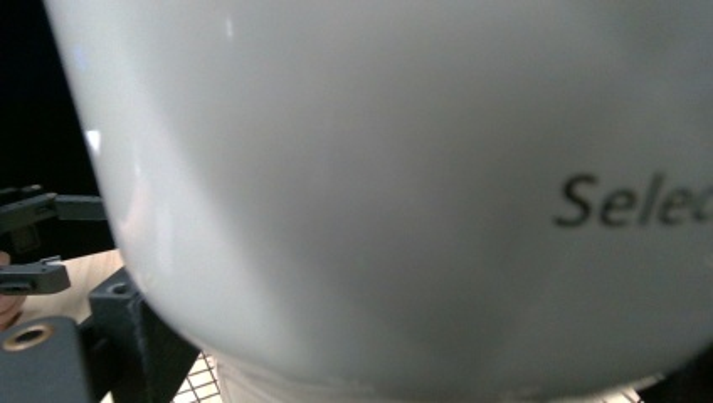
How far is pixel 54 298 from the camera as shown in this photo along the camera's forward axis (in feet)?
1.250

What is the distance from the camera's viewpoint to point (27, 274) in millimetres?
266

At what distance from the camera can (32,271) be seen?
268mm

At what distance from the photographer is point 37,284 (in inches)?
10.68
